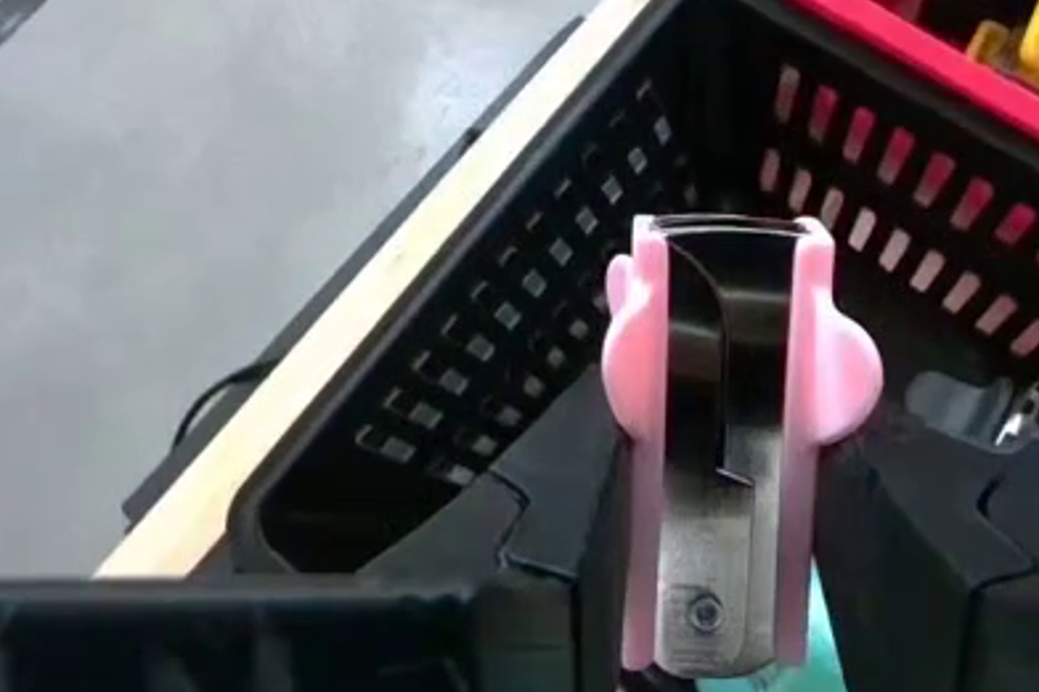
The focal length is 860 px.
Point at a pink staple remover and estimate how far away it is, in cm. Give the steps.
Position in the image: (740, 367)
Opposite edges: (742, 218), (742, 672)
Apparent size = 672 - 218 = 454 px
True size ≈ 5.2 cm
Depth = focal length * true size / apparent size = 860 * 5.2 / 454 = 9.9 cm
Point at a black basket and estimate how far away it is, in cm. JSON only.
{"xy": [1016, 277], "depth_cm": 13.7}
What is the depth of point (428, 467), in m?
0.137
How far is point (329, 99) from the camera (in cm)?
115.3
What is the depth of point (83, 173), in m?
1.184
